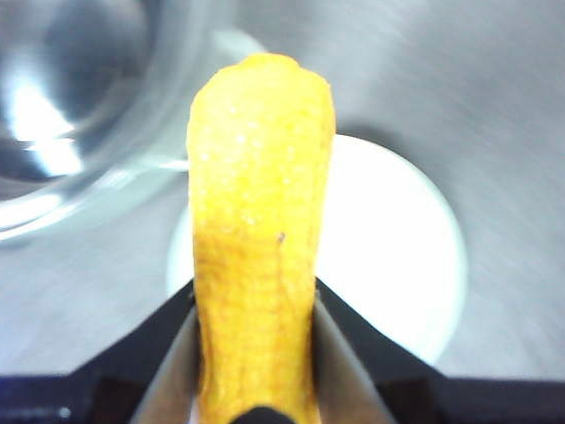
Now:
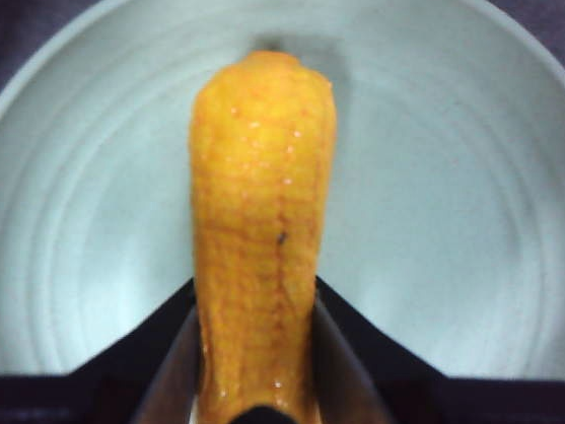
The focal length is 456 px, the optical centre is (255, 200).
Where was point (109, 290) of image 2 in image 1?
hidden
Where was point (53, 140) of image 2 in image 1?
hidden
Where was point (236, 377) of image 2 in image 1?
moved
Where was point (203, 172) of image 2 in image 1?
moved
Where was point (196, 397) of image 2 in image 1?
moved
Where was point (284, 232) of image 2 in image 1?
moved
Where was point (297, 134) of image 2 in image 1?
moved
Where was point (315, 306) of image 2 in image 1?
on the gripper
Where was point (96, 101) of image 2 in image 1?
hidden
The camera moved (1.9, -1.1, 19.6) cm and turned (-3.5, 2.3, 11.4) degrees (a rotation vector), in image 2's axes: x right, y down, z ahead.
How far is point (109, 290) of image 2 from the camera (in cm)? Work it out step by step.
Same point in image 1: hidden, so can't triangulate
Depth ≈ 14.5 cm
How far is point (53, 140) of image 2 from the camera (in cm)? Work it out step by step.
Same point in image 1: hidden, so can't triangulate
Depth ≈ 12.9 cm
